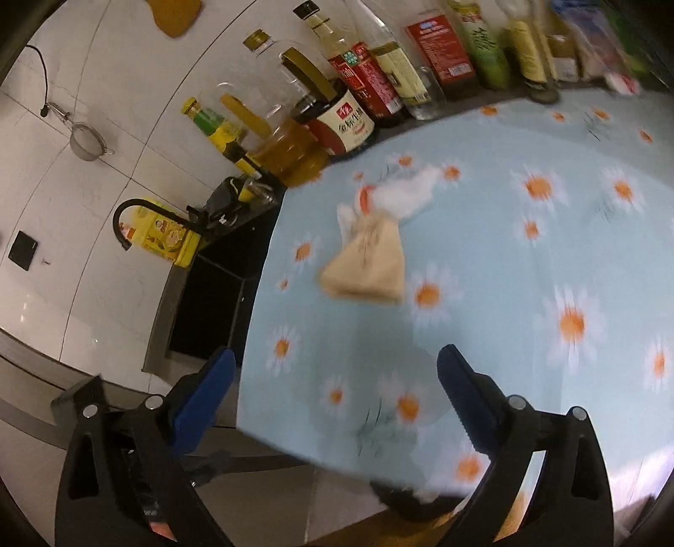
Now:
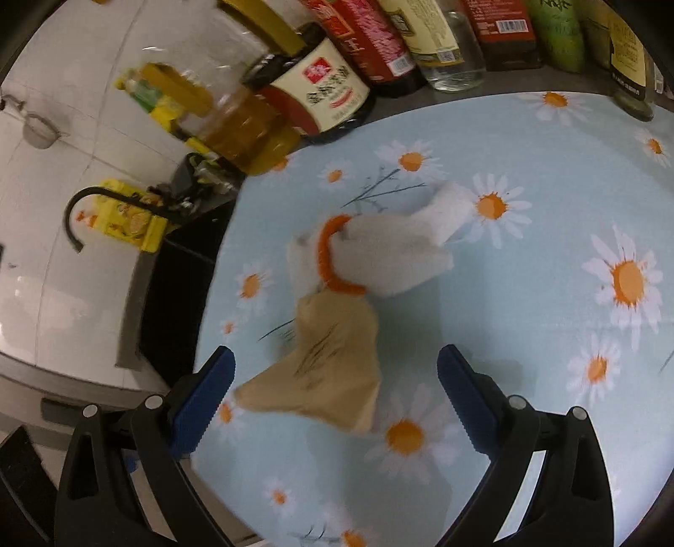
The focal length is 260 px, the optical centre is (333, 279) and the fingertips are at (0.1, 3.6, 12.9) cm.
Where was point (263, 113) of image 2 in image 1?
[304, 141]
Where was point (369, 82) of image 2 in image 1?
[374, 118]
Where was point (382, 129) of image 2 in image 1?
[385, 147]
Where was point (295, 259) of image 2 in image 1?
[344, 213]
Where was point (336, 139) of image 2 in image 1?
[354, 157]
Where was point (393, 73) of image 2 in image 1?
[390, 111]
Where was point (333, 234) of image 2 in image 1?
[368, 191]
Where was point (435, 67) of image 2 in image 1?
[415, 105]
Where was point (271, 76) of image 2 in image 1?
[317, 113]
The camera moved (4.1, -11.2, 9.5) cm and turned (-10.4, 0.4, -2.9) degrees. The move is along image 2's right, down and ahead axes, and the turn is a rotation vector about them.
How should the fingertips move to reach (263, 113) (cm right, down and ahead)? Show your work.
In image 1: (304, 141)
Lens distortion: too large to triangulate
Depth by eye ≈ 24.5 cm
Right of the camera ≈ -8.0 cm
Down from the camera ≈ -19.1 cm
From the fingertips = (right, down, depth) − fingertips = (-8.0, -19.1, 24.5) − (0.1, 3.6, 12.9) = (-8.1, -22.7, 11.6) cm
Would the fingertips close on that exact spot? no
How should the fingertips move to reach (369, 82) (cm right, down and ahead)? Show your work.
In image 1: (374, 118)
Lens distortion: large, but it mostly cancels out here
Without the rotation = (374, 118) rotated by (10.4, -0.4, 2.9) degrees = (389, 47)
Disparity in y = 47 − 82 = -35 px
Pixels from centre = 47 − 279 = -232 px
Depth = (focal length × move down − pixels from centre × move ahead) ÷ disparity = (260 × (-11.2) − (-232) × 9.5) ÷ (-35) = (-2912 − (-2204)) ÷ (-35) = -708 ÷ (-35) = 20.2 cm
Right of the camera ≈ 3.5 cm
Down from the camera ≈ -19.7 cm
From the fingertips = (right, down, depth) − fingertips = (3.5, -19.7, 20.2) − (0.1, 3.6, 12.9) = (3.4, -23.3, 7.3) cm
Would the fingertips close on that exact spot? no
